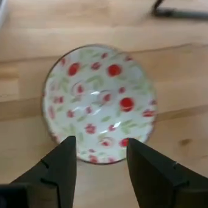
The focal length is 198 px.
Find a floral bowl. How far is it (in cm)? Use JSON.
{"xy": [100, 103], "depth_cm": 22.4}
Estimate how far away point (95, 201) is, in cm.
23.2
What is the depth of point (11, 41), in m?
0.229
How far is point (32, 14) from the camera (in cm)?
24.2
